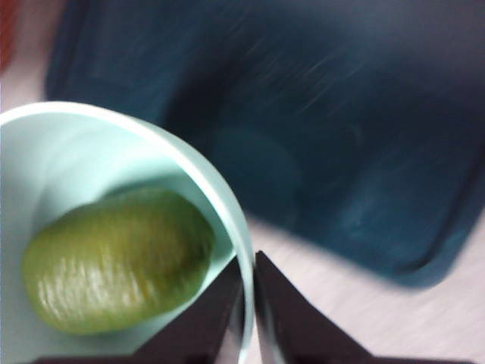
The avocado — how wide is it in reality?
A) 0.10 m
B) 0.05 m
B
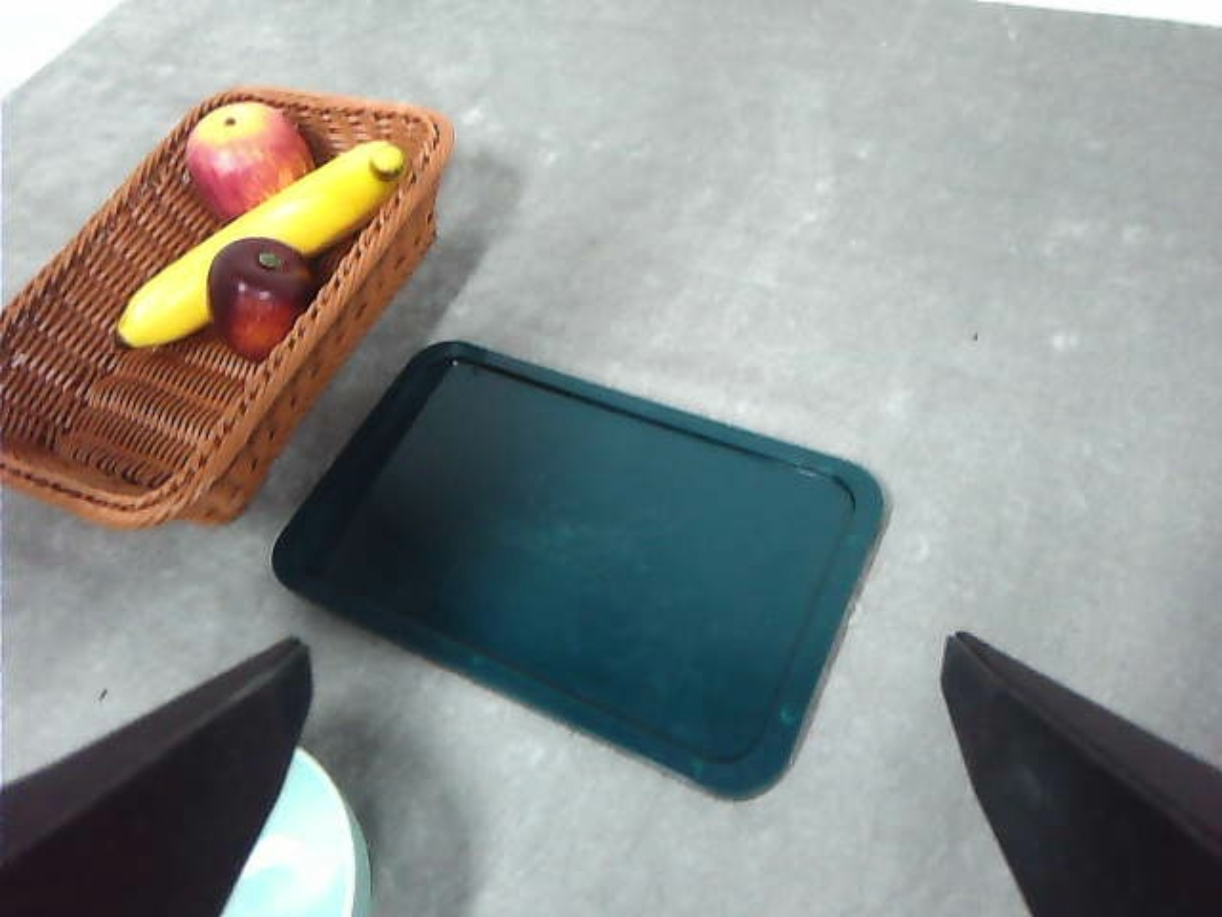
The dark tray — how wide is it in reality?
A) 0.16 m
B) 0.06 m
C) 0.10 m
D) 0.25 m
A
